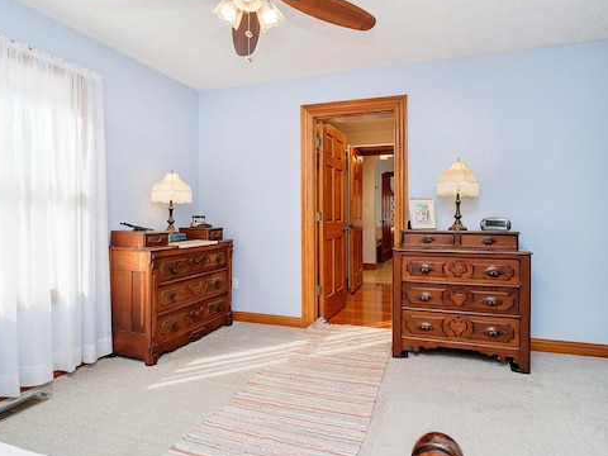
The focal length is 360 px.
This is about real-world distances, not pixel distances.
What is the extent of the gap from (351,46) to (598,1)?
5.46 feet

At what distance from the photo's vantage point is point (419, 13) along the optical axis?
2.35 m

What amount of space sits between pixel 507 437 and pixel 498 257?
4.00ft

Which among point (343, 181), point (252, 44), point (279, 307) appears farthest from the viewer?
point (343, 181)

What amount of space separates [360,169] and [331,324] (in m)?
2.79

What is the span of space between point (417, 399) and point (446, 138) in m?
2.15

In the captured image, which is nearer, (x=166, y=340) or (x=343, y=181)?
(x=166, y=340)

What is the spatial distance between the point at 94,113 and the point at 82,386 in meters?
1.95

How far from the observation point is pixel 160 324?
292cm

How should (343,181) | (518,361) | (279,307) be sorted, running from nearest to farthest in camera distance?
(518,361) < (279,307) < (343,181)

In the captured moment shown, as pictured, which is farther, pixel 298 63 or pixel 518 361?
pixel 298 63

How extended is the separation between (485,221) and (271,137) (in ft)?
7.31

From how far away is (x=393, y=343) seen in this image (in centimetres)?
287

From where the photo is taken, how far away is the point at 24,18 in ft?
8.08

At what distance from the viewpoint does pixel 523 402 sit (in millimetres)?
2109

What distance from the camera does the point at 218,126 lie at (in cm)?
402

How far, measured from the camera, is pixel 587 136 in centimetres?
271

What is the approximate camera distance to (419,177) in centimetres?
322

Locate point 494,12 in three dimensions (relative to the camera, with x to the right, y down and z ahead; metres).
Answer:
(1.29, -1.46, 2.30)

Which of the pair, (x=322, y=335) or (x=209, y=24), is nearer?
(x=209, y=24)

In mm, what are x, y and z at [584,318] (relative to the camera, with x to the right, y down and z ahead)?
(2275, 732, 2778)

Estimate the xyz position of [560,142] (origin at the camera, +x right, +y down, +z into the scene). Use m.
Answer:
(2.11, -0.70, 2.79)

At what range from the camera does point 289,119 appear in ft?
12.1
